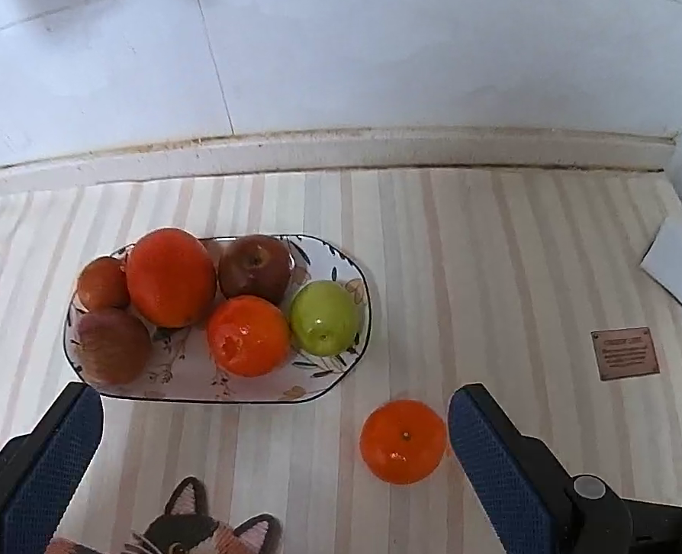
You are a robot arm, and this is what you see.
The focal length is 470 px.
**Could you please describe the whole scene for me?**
An oval dish with a decorative pattern and dark rim holds several pieces of fruit on a striped surface next to a pale wall. An orange fruit with a small stem mark sits outside the dish, near the gripper's dark fingers. A cat-like figure with pointed ears shows at the bottom edge, and a small brownish label lies on the right.

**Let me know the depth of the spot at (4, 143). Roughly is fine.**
That's 45 centimeters.

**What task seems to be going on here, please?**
Apparently picking up or placing fruit.

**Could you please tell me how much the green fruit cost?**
I'm sorry, but I can't tell its price from the photo.

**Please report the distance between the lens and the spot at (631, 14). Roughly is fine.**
I'd estimate 34 centimeters.

